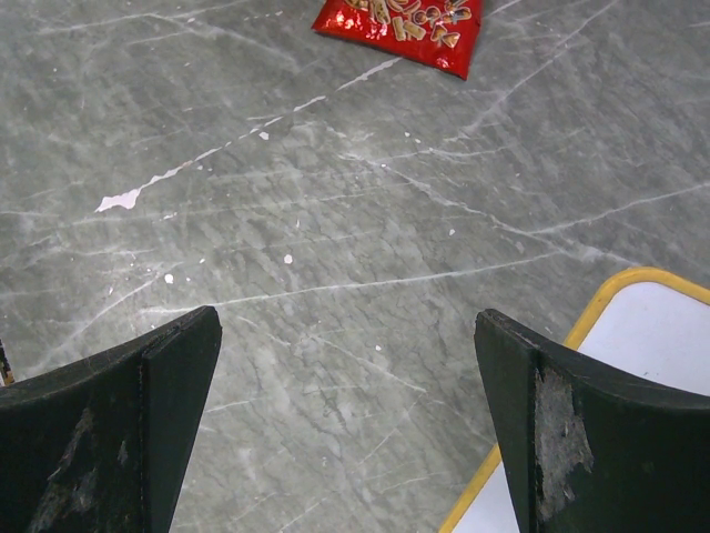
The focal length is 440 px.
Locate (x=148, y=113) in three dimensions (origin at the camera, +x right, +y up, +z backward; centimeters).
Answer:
(-18.9, 13.1, -38.0)

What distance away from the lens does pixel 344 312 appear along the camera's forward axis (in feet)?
1.092

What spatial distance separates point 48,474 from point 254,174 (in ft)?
1.045

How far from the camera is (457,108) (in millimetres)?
376

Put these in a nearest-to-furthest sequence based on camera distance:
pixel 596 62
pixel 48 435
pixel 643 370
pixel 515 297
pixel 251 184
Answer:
pixel 48 435 → pixel 643 370 → pixel 515 297 → pixel 251 184 → pixel 596 62

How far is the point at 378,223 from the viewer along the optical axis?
1.150 feet

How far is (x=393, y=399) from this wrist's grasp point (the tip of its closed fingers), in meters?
0.188

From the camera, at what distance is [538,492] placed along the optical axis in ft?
0.327

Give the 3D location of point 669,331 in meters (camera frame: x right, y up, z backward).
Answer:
(0.141, -0.031, -0.198)

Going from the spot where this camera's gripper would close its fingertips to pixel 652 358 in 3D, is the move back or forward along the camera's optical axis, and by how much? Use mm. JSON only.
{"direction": "forward", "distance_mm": 54}

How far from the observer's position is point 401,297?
33.5cm

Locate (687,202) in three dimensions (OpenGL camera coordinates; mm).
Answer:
(263, 49, -350)

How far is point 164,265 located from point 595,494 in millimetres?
336

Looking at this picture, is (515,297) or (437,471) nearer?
(437,471)

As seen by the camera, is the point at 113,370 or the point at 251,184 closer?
the point at 113,370

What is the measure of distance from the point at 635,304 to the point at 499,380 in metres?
0.113

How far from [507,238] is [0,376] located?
40.3 centimetres

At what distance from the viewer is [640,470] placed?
2.56 inches

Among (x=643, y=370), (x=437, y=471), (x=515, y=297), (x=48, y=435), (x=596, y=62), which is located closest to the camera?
(x=48, y=435)

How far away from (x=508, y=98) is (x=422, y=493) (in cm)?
32.4

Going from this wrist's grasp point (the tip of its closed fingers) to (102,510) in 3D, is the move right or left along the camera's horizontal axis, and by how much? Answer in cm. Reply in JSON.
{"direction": "left", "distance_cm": 4.6}

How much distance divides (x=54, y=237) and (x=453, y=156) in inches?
13.17

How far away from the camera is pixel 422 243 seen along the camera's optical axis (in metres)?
0.345

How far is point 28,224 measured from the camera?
1.168 ft

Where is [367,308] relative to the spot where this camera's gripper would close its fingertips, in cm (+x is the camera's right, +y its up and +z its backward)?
(0.6, -1.7, -18.4)

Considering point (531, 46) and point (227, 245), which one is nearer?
point (227, 245)

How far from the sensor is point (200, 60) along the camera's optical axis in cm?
39.3
